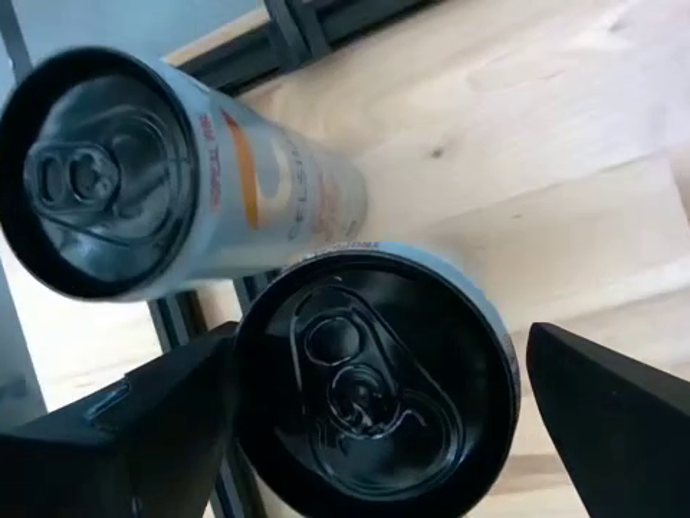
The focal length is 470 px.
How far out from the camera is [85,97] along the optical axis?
0.298ft

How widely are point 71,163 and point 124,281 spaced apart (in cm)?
2.5

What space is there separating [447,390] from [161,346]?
204 millimetres

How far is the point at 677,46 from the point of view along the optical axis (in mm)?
201

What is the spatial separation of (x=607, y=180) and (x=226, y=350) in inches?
7.58

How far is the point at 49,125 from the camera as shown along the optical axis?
0.306ft

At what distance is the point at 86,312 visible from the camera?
0.890 feet

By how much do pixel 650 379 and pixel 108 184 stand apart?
0.101 metres

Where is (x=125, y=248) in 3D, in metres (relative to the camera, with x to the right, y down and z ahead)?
(-0.043, -0.002, 0.090)

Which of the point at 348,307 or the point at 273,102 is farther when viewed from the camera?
the point at 273,102

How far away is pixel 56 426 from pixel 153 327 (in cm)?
21.2

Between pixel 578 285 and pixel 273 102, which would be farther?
pixel 273 102

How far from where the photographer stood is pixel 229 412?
0.095 m

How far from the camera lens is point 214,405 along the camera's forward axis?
0.088 meters

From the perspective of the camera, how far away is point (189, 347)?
0.089 metres

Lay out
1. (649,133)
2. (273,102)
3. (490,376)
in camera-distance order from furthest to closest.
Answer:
1. (273,102)
2. (649,133)
3. (490,376)

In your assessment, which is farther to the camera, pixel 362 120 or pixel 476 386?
pixel 362 120

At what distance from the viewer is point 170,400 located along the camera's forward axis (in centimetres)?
7.1

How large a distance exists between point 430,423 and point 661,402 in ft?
0.133

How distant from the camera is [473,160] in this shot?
0.734 ft

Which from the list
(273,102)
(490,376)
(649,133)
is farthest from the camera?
(273,102)

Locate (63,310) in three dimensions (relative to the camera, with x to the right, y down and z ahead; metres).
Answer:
(-0.172, 0.031, 0.277)

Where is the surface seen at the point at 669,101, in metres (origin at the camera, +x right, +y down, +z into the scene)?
(0.139, -0.068, 0.204)
